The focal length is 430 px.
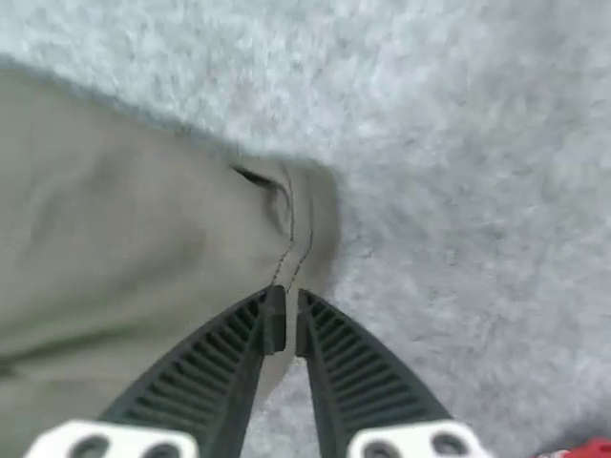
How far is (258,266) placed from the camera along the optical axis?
152mm

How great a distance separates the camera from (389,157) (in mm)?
159

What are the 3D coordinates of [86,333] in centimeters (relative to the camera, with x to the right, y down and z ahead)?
(-8.0, 3.7, 15.3)

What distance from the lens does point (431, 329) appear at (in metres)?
0.175

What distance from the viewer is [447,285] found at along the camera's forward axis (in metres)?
0.172

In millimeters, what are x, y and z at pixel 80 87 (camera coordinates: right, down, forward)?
(-79, -48, 146)

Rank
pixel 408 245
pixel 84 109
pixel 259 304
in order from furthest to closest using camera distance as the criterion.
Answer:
pixel 408 245 > pixel 84 109 > pixel 259 304

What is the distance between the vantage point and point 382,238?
0.542 ft

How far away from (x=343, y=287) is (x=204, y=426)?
96 millimetres

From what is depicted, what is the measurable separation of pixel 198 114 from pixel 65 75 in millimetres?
45

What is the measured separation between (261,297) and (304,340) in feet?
0.061

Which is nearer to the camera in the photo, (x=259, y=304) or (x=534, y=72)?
(x=259, y=304)

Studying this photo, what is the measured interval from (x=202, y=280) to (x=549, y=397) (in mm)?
155

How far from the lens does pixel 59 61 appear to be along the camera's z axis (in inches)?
5.67

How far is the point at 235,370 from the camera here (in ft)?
0.309

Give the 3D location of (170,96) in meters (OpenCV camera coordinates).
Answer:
(-0.049, -0.046, 0.149)

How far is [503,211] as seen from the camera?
167 mm

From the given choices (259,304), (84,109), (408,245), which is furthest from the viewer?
(408,245)

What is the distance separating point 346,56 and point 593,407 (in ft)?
0.600

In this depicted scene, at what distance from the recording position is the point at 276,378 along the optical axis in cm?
17.3

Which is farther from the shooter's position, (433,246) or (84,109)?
(433,246)
